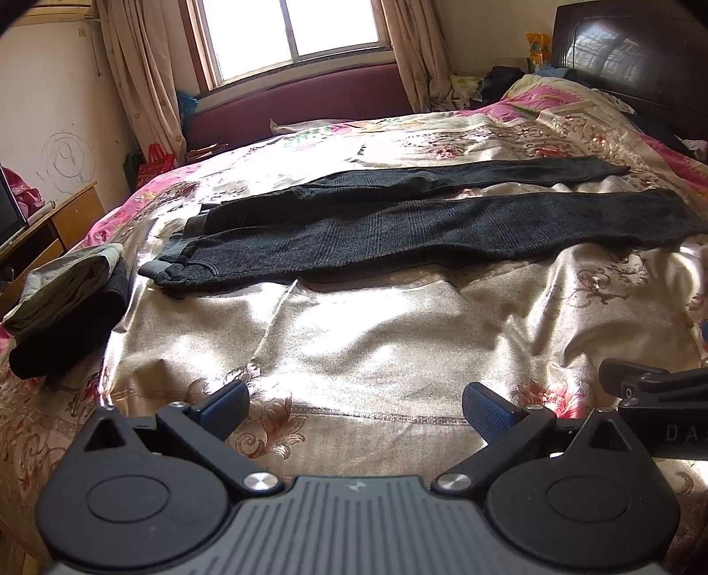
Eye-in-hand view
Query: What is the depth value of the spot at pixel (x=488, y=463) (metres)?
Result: Roughly 0.066 metres.
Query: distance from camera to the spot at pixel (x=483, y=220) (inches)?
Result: Roughly 15.6 inches.
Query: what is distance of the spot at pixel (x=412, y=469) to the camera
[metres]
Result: Roughly 0.156 metres.
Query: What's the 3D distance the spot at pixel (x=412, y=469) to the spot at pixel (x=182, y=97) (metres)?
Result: Roughly 2.700 metres.
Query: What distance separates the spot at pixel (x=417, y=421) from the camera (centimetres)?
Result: Roughly 18.1 centimetres.
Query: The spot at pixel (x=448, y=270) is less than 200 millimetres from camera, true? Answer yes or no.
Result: No.
